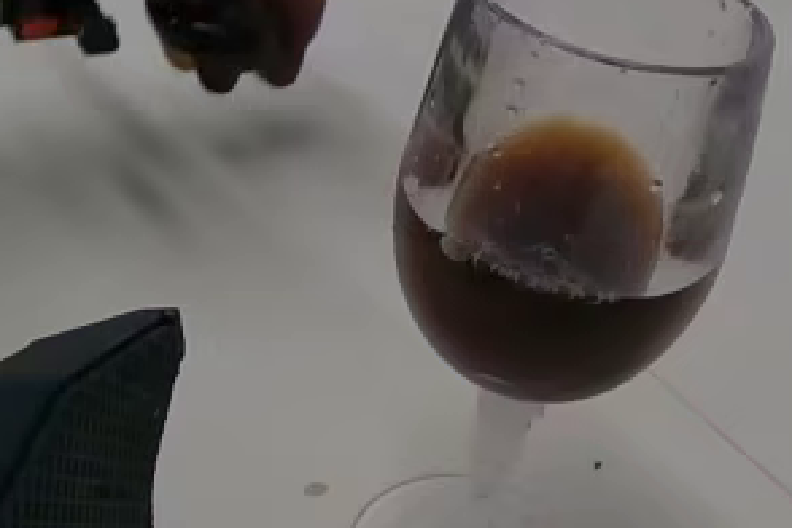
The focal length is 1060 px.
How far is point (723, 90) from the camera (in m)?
0.181
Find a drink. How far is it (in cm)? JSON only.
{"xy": [542, 286], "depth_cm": 19.2}
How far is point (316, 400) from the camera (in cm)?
33.4
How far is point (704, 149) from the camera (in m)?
0.187
